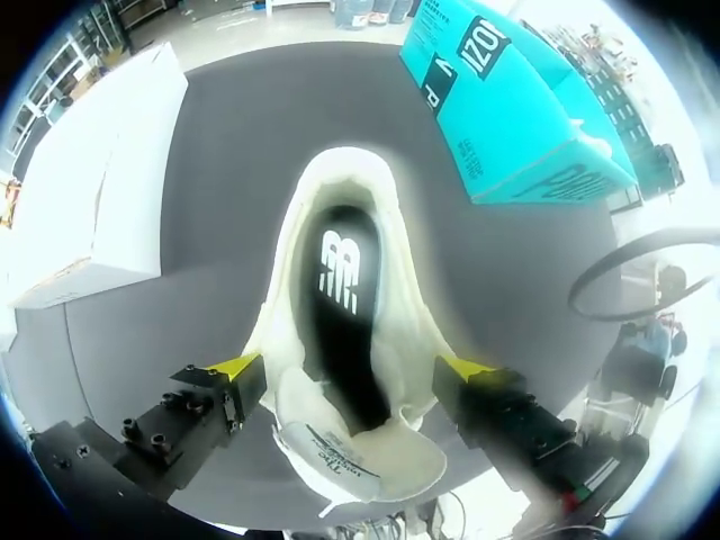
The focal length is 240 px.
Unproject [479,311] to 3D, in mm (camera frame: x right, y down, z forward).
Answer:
(140, 44, 232)

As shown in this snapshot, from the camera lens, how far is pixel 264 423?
186 mm

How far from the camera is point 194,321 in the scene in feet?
0.609

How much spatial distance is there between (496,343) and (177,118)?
491mm

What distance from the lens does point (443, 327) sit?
22.4cm

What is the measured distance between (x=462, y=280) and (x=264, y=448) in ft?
0.896

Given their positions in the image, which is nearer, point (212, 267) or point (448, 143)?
point (212, 267)

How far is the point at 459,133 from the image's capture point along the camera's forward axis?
21.6 centimetres

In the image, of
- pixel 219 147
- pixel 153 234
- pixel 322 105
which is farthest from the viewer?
pixel 322 105

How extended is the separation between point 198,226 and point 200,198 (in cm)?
3.0

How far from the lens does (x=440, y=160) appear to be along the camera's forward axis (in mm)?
243

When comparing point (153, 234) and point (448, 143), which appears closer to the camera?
point (153, 234)

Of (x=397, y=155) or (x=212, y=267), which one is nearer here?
(x=212, y=267)

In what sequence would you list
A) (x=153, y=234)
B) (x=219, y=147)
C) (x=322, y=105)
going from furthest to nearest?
(x=322, y=105) → (x=219, y=147) → (x=153, y=234)

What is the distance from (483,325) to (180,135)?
423 mm

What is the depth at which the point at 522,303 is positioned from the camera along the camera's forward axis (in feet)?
0.803

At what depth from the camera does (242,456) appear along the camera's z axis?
17.6cm

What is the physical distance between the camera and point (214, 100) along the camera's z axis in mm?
208

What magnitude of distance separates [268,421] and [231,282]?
13.8 centimetres

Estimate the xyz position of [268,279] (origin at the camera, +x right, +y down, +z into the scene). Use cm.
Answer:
(-7.5, 0.7, 20.1)

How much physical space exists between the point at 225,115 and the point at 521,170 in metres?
0.320

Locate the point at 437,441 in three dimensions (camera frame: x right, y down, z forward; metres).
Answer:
(0.097, 0.197, 0.210)

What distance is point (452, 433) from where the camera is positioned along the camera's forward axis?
214 mm
